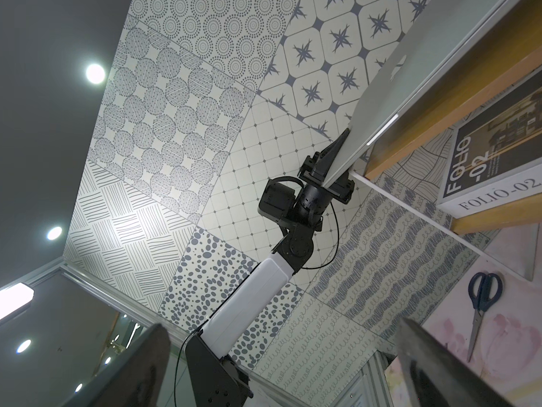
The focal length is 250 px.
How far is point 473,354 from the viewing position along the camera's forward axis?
438 millimetres

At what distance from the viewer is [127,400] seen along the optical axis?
3.07 inches

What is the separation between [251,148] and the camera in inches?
23.25

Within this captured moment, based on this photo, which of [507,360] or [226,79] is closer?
[507,360]

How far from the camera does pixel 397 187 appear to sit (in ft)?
1.830

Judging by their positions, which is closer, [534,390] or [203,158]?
[534,390]

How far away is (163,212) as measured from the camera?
67.8cm

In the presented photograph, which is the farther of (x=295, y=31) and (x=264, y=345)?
(x=264, y=345)

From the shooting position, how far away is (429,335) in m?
0.079

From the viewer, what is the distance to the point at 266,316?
717 millimetres

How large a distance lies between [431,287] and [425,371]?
25.91 inches

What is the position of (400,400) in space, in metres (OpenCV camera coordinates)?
(0.287, 0.403, 0.541)

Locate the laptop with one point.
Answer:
(388, 106)

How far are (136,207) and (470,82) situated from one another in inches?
28.99

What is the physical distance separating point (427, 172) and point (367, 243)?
0.672 feet

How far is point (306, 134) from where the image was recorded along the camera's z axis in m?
0.562

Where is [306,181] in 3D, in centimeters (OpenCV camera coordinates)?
(6.4, -3.7, 42.6)

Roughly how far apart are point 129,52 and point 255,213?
46.3 cm
